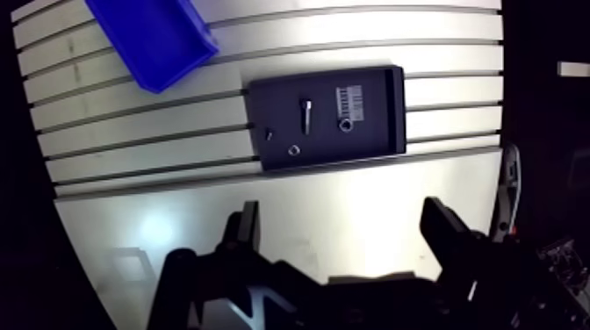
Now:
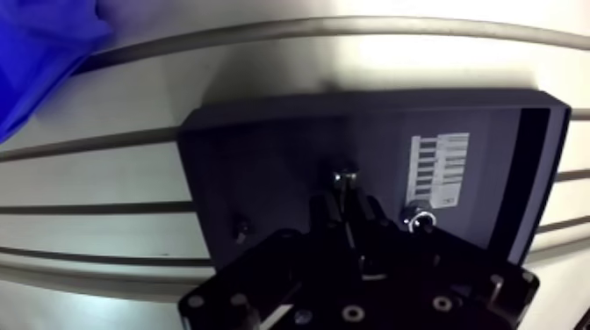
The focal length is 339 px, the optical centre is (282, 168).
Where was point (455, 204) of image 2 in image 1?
[362, 119]
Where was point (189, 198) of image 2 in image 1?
[246, 122]
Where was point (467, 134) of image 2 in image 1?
[360, 85]
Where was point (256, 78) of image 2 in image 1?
[275, 69]
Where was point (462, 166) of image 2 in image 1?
[361, 100]
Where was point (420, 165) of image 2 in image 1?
[341, 100]
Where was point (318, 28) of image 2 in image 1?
[296, 50]
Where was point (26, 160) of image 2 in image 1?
[157, 110]
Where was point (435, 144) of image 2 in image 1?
[346, 90]
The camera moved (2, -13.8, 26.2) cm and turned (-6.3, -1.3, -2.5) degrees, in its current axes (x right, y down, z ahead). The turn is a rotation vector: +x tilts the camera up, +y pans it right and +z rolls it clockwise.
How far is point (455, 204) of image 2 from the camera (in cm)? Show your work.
In image 1: (362, 119)
Lens distortion: too large to triangulate
Depth by eye ~ 19.1 cm
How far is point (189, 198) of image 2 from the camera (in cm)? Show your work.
In image 1: (246, 122)
Lens distortion: small
Without the rotation = (246, 122) rotated by (6.3, 1.3, 2.5) degrees = (256, 82)
Parallax in y = 82 - 198 = -116 px
Pixels from centre = 82 - 168 = -86 px
Depth = (focal length * move down - pixels from centre * move ahead) / parallax = (339 * (-13.8) - (-86) * 26.2) / (-116) = (-4678.2 - (-2253.2)) / (-116) = -2425 / (-116) = 20.9 cm
